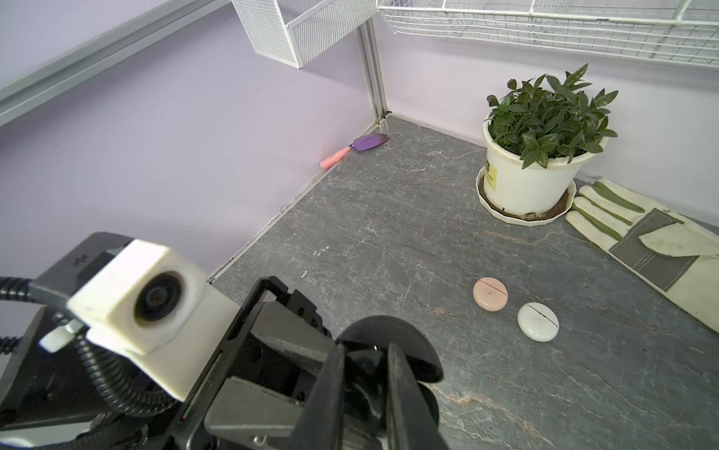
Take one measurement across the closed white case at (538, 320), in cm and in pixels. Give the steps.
Actual span ≈ 4.9 cm
Opposite edges: (528, 336), (547, 307)
Span in pixels = sqrt((547 - 528)^2 + (336 - 307)^2) = 35 px
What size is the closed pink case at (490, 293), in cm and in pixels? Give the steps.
Actual span ≈ 5.0 cm
Opposite edges: (481, 307), (499, 280)
Span in pixels = sqrt((499 - 481)^2 + (307 - 280)^2) = 32 px
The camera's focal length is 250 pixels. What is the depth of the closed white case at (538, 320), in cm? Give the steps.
Depth = focal length * actual span / span in pixels = 250 * 4.9 / 35 = 35.0 cm
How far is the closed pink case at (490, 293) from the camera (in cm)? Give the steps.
Depth = focal length * actual span / span in pixels = 250 * 5.0 / 32 = 39.1 cm
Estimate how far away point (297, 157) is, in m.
0.653
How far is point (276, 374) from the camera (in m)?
0.155
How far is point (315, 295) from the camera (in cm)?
48.5
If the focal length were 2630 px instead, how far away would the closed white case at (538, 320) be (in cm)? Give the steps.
Depth = focal length * actual span / span in pixels = 2630 * 4.9 / 35 = 368.2 cm
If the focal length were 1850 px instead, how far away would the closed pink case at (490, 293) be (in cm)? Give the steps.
Depth = focal length * actual span / span in pixels = 1850 * 5.0 / 32 = 289.1 cm
